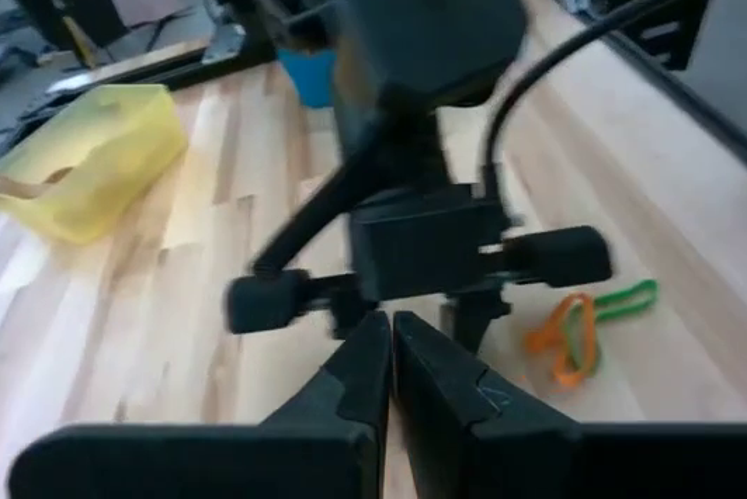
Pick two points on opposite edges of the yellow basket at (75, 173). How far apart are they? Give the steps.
True size ~ 18.9 cm
Edge pixels: (20, 220), (173, 102)
Size in the image = sqrt((173 - 20)**2 + (220 - 102)**2) = 193 px
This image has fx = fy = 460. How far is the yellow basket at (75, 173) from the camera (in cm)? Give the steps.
Depth = focal length * true size / size in the image = 460 * 18.9 / 193 = 45.0 cm
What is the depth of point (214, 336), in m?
0.326
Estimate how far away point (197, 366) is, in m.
0.312
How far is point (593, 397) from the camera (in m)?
0.234
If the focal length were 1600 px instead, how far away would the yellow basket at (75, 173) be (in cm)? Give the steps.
Depth = focal length * true size / size in the image = 1600 * 18.9 / 193 = 156.7 cm
